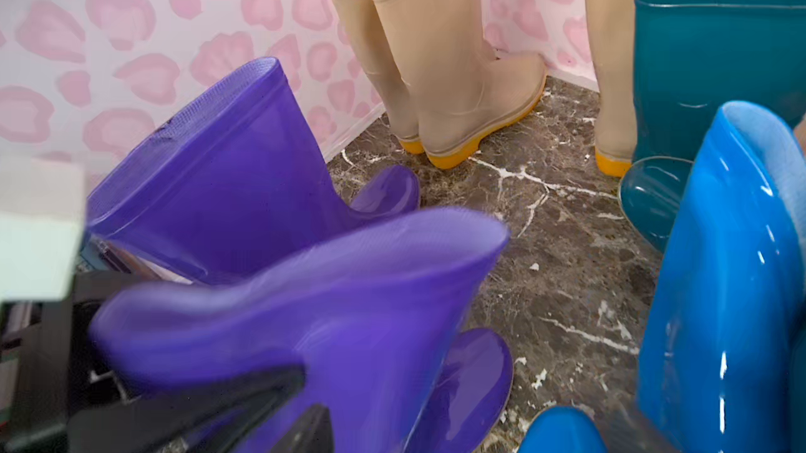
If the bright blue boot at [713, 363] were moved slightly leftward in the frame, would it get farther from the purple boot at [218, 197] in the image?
No.

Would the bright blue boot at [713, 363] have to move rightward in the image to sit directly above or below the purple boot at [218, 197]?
No.

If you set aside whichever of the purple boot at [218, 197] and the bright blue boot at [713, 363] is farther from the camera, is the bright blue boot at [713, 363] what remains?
Yes.

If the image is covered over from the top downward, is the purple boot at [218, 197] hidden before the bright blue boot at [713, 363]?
Yes.

